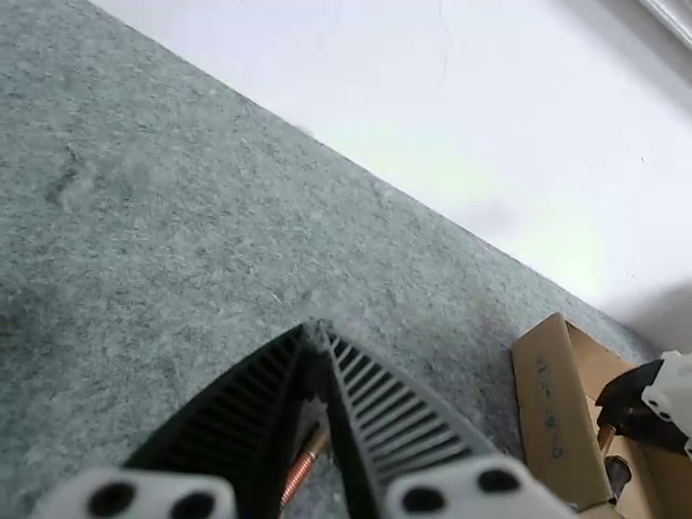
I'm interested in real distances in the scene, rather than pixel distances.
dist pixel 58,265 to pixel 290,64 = 27 cm
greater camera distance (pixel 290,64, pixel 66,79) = Pixel 290,64
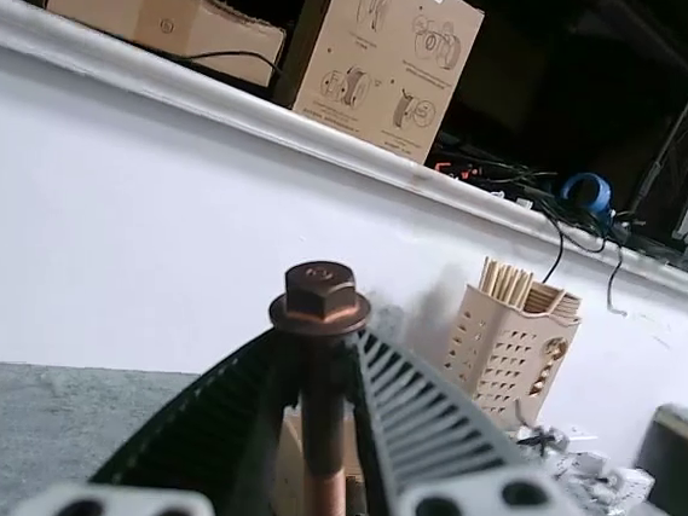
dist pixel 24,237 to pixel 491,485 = 43 cm
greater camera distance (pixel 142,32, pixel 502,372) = Pixel 502,372
